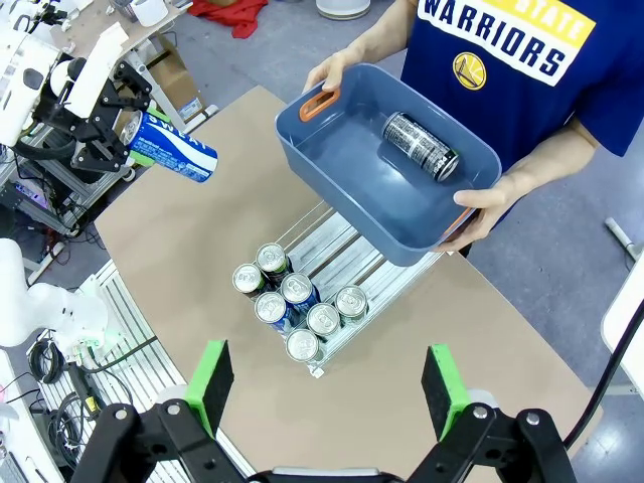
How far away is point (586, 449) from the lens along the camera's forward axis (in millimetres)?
1152

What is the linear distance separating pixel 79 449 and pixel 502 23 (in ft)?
4.444

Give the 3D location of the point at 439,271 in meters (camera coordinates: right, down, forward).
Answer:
(0.238, 0.042, 0.705)

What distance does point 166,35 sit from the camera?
2.440 metres

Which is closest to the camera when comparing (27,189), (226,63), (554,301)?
(554,301)

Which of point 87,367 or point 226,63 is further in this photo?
point 226,63

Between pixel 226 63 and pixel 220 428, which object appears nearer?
pixel 220 428

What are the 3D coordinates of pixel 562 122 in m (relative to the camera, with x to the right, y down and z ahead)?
(0.399, -0.212, 0.478)

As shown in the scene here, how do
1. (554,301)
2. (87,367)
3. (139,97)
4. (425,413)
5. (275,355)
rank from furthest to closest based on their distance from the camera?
(554,301), (87,367), (275,355), (425,413), (139,97)

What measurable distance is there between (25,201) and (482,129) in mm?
2086

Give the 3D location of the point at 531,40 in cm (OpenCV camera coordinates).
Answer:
(29.3, -29.2, 38.2)

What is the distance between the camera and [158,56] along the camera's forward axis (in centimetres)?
170.1

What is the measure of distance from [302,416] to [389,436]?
0.171 m

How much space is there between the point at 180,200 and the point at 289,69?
1.628 m

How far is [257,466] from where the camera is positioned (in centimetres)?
61.5

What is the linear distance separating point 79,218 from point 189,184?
155.9 cm

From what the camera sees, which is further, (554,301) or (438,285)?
(554,301)

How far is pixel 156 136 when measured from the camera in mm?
393

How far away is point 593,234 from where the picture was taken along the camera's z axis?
4.903ft

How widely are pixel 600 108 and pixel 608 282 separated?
4.906 ft

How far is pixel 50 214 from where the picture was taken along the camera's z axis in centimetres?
164.8

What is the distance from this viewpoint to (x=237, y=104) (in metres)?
0.918

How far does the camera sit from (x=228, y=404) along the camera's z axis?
26.14 inches
